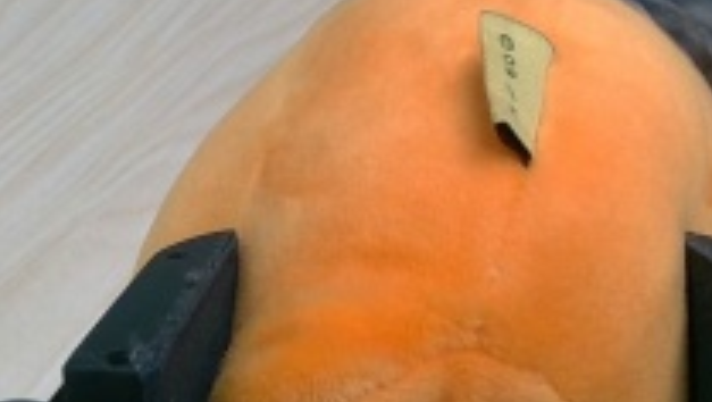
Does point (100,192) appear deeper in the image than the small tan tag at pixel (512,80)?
yes

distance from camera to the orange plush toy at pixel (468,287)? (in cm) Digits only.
7.9

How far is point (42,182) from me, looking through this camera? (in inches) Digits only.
9.5

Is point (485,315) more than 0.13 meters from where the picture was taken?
no

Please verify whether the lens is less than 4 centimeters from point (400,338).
no

